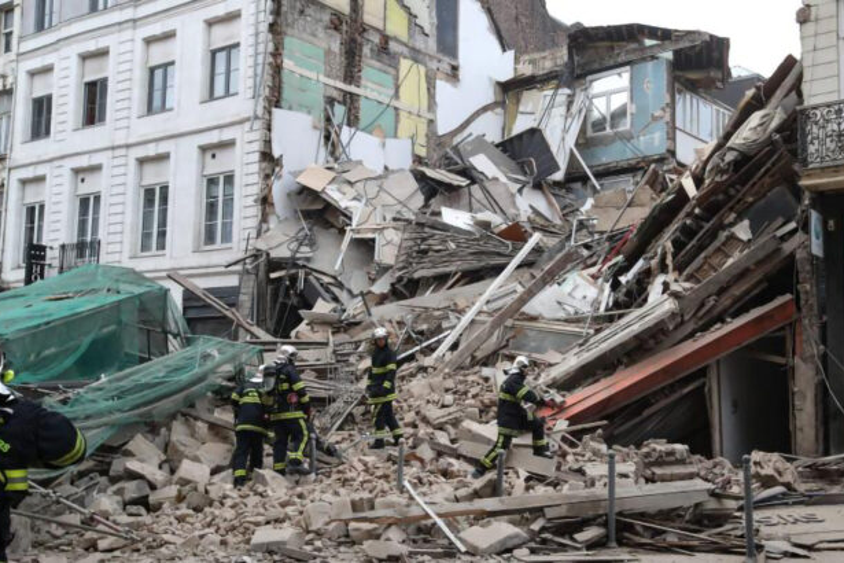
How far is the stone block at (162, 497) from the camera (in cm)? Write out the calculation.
Edge pixels: (148, 503), (179, 491)
Actual size ~ 38.2 cm
Size in the image = sqrt((179 - 148)**2 + (503 - 491)**2) = 33 px
Focal length ~ 900 px
Depth = focal length * actual size / size in the image = 900 * 38.2 / 33 = 1041.8 cm
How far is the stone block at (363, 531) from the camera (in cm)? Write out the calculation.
Edge pixels: (347, 532), (382, 532)
Actual size ~ 32.0 cm
Size in the image = 382 - 347 = 35 px
Depth = focal length * actual size / size in the image = 900 * 32.0 / 35 = 822.9 cm
